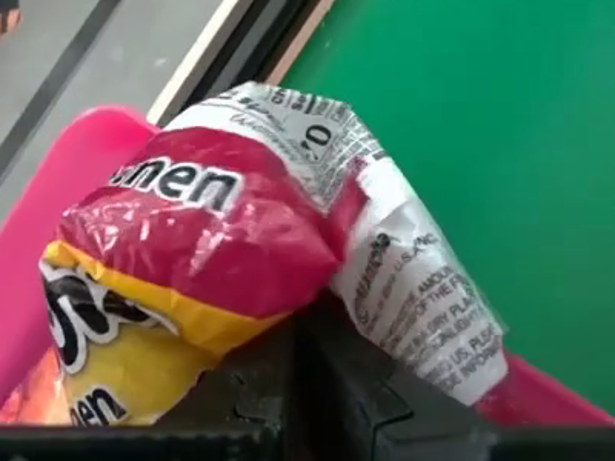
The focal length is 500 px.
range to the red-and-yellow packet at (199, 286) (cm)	7.5
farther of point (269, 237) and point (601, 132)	point (601, 132)
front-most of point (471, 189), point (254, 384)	point (254, 384)
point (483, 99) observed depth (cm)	17.9
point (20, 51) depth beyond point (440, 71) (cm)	121.6
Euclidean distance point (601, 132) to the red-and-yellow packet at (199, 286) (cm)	14.8
